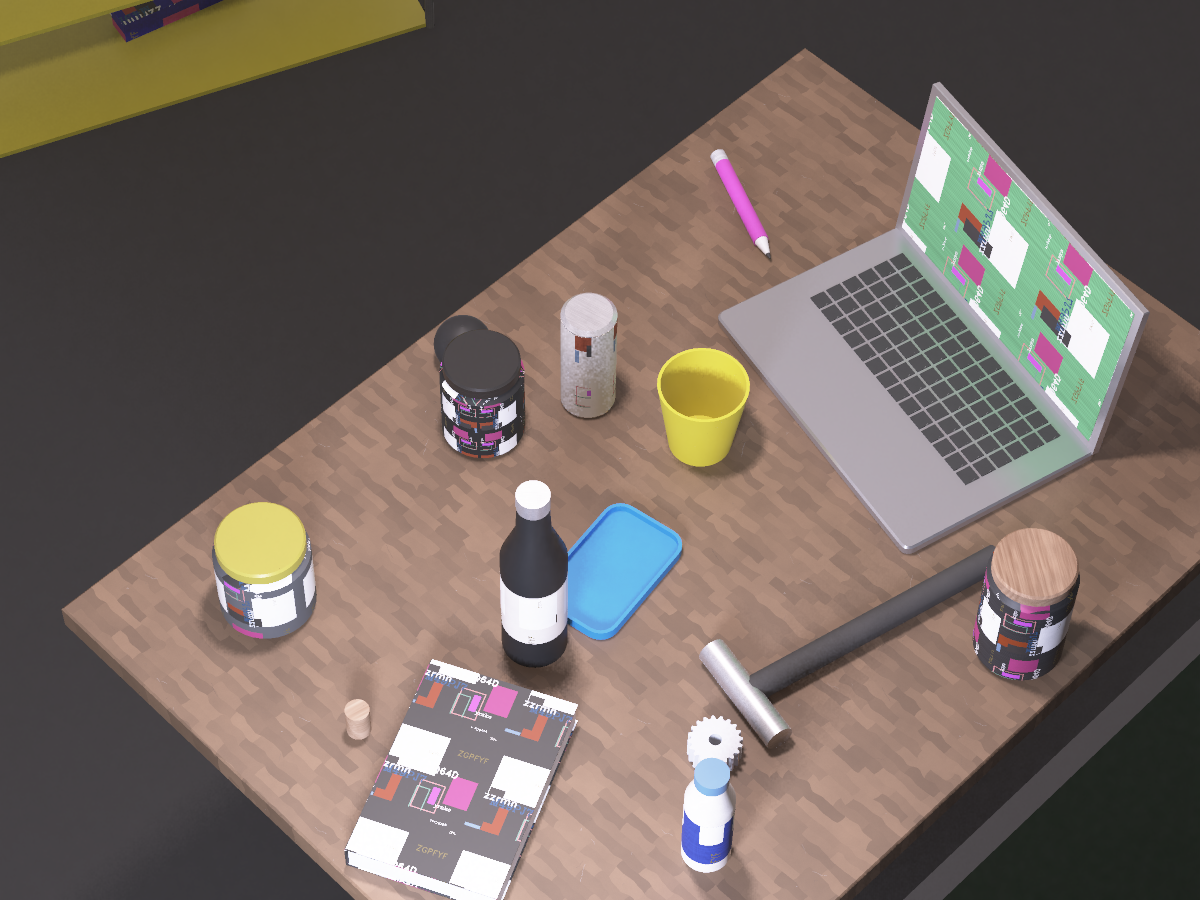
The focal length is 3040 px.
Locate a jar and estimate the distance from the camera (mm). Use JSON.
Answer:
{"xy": [482, 394], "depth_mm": 2804}

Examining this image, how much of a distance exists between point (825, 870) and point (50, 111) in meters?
1.896

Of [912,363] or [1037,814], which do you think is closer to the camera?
[1037,814]

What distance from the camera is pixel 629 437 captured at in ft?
9.526

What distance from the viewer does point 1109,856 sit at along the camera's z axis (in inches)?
99.19

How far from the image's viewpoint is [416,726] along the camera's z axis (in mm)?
2681

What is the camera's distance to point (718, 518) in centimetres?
285.0

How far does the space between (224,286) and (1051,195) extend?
1092mm

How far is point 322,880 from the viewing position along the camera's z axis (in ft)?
11.179

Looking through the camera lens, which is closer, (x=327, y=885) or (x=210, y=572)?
(x=210, y=572)

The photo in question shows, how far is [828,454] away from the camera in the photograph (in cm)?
288.1

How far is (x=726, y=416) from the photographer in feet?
9.215

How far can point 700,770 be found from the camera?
8.324 ft

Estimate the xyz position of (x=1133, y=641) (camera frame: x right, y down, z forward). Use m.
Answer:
(0.634, 0.227, 3.606)

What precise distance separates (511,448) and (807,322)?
1.065 ft

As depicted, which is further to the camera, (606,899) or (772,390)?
(772,390)

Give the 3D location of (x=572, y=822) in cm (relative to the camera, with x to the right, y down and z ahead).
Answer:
(-2.4, 32.6, 265.9)

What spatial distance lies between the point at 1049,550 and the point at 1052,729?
907mm

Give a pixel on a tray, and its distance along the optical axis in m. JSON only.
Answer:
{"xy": [617, 568], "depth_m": 2.812}
